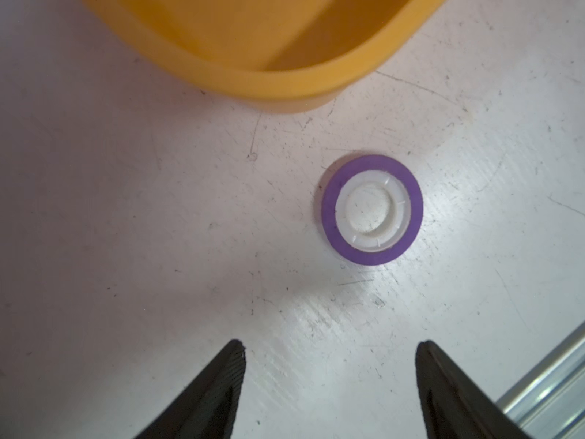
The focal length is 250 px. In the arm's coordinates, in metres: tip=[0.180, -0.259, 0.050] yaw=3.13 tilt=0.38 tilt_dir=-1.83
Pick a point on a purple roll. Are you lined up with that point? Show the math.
Purple roll: at (372, 210)
Where the gripper would land: (321, 306)
Gap right in the image ≈ 0.028 m
Gap up in the image ≈ 0.050 m
Image right, in the arm's axes = (cos(yaw), sin(yaw)) = (cos(3.13), sin(3.13)) = (-1.000, 0.012)
Image up, in the arm's axes = (-sin(yaw), cos(yaw)) = (-0.012, -1.000)
Move = gap right × image right + gap up × image up = 0.028 × (-1.000, 0.012) + 0.050 × (-0.012, -1.000) = (-0.029, -0.050) m
New position = tip + move = (0.180, -0.259) + (-0.029, -0.050) = (0.151, -0.309) m
Distance to move = √((-0.029)² + (-0.050)²) = 0.058 m
Lined up (within 0.02 m)? 0.058 ≥ 0.02, so no
